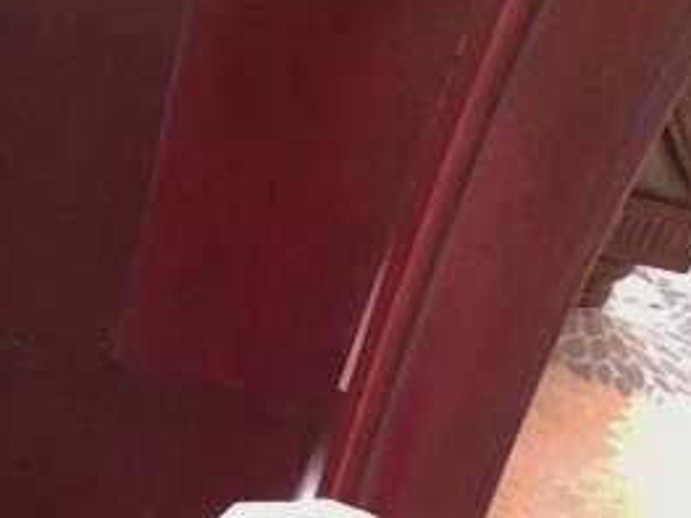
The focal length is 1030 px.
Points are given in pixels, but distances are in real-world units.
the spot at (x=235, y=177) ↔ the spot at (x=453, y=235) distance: 0.39 m
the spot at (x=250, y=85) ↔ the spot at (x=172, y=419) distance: 0.26 m
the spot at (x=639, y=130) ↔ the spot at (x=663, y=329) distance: 0.96 m
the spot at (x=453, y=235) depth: 0.39 m
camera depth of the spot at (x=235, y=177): 0.77 m
